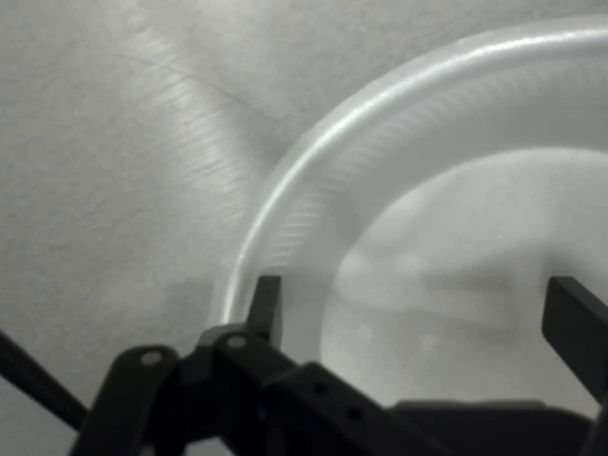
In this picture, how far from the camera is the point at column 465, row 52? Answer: 13.7 cm
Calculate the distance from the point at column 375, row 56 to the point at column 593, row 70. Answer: 6.3 cm
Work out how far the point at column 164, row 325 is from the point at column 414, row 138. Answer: 12.0 cm
